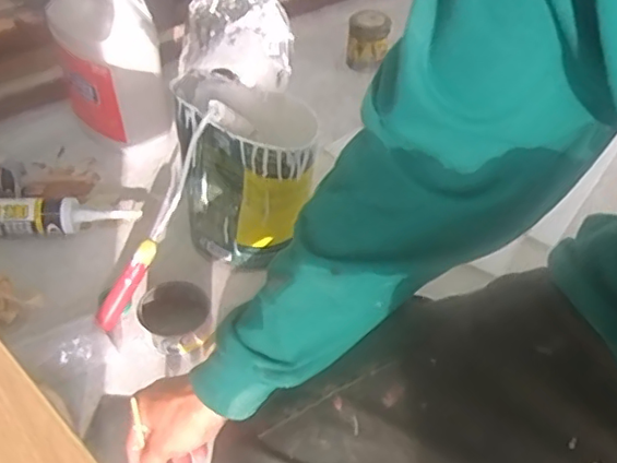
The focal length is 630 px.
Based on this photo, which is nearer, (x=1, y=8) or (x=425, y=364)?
(x=425, y=364)

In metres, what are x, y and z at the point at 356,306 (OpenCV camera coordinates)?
(0.036, 0.057, 0.479)

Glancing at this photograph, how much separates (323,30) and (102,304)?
86.9 centimetres

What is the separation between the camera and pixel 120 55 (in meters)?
0.908

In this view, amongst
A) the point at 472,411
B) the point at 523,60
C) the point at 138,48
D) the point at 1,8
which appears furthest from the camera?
the point at 1,8

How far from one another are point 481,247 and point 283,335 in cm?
15.5

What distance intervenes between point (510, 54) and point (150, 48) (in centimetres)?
68.8

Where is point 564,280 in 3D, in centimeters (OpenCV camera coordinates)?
(17.0, 3.3, 43.1)

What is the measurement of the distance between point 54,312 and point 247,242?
259mm

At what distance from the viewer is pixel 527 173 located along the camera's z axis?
15.99 inches

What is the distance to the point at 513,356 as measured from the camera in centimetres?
43.6

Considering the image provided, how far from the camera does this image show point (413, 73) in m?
0.353

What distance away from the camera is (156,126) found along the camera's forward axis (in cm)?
101.9

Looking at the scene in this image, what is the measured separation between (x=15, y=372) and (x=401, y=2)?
1306 millimetres

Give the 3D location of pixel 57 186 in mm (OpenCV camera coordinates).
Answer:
(-370, -67, 925)

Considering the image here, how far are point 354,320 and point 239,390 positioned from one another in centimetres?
10.6

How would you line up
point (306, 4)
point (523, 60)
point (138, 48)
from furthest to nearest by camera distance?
1. point (306, 4)
2. point (138, 48)
3. point (523, 60)

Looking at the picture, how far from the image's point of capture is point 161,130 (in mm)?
1029

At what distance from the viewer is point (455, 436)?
43.5 cm

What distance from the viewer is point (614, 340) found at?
0.367 m

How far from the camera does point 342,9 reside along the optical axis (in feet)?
4.652

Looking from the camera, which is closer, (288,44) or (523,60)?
(523,60)

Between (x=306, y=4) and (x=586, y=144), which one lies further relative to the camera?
(x=306, y=4)
